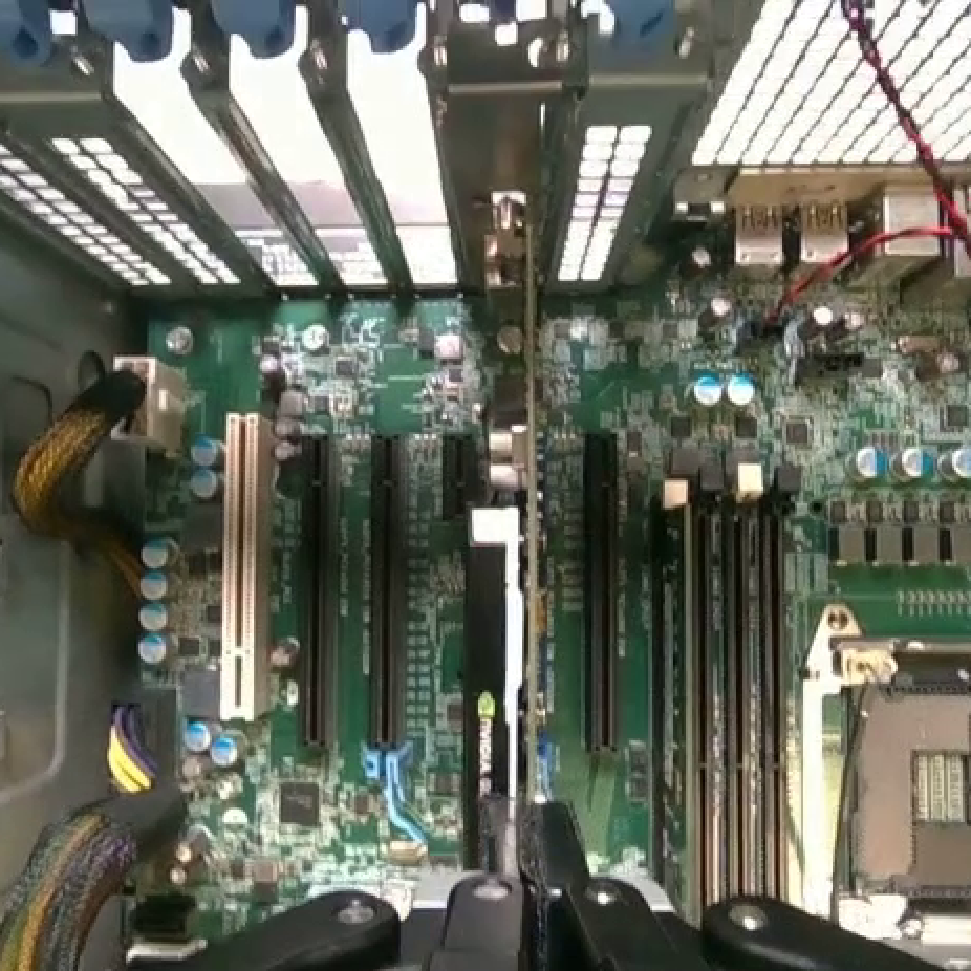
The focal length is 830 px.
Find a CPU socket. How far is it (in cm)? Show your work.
Location: (936, 779)
Edges: (943, 691), (943, 896)
Apparent span = 896 − 691 = 205 px
Real span ≈ 5.7 cm
Depth = focal length × real span / apparent span = 830 × 5.7 / 205 = 23.1 cm
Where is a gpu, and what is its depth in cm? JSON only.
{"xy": [500, 632], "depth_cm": 17.4}
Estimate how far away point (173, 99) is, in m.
0.146
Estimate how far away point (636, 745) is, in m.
0.235
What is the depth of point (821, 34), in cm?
15.5
